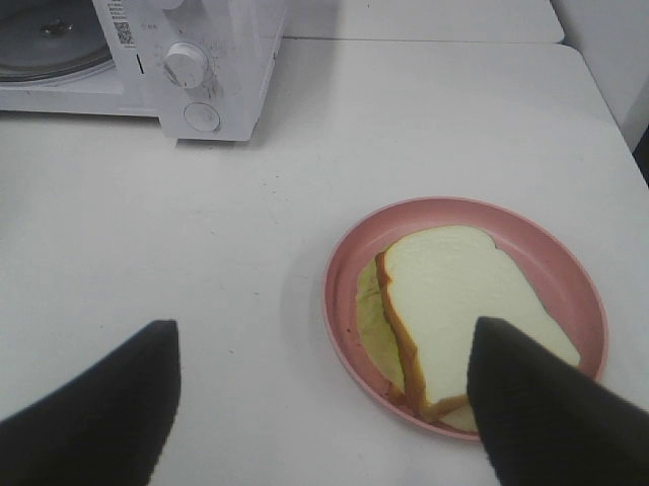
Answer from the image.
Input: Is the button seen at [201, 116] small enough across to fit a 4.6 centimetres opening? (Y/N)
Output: Y
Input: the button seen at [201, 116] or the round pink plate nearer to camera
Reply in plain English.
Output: That's the round pink plate.
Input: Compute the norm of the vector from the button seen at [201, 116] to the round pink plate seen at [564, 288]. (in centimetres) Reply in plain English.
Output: It's about 37.0 centimetres.
